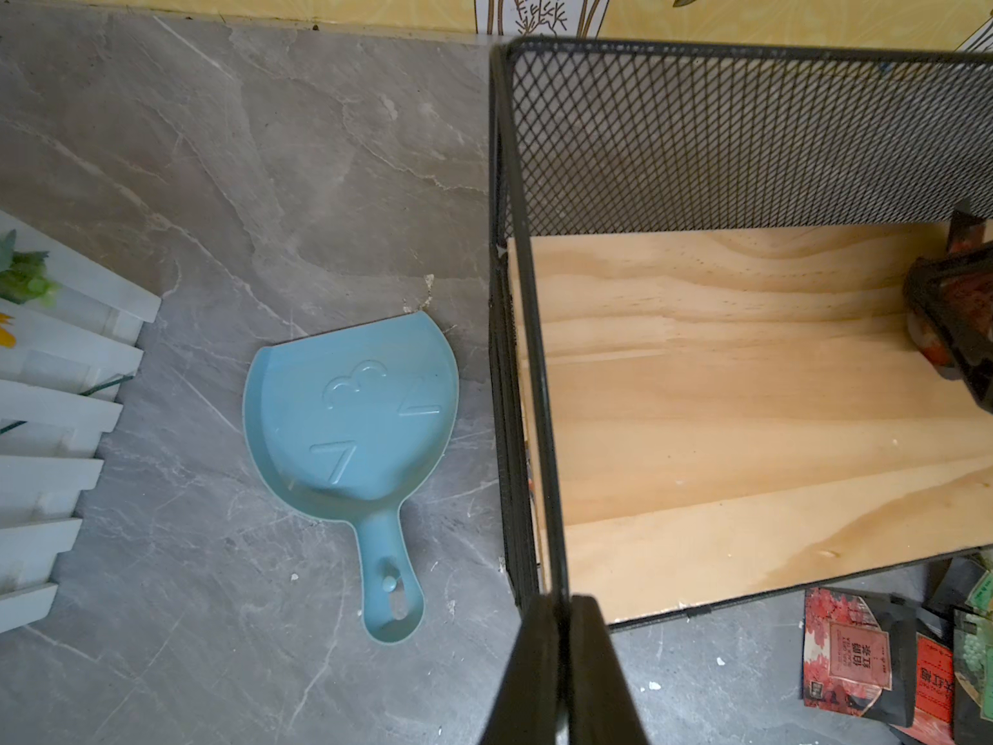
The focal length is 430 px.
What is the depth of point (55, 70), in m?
0.33
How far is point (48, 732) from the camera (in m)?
0.26
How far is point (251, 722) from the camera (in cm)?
27.3
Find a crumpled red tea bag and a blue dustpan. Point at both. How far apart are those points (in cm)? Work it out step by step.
Crumpled red tea bag: at (972, 295), depth ≈ 18.2 cm
Blue dustpan: at (347, 409), depth ≈ 31.7 cm
Offset across the image ≈ 33.2 cm
Depth offset = 31.7 - 18.2 = 13.5 cm
Total distance = √(offset across the image² + depth offset²) = √(33.2² + 13.5²) = 35.8 cm
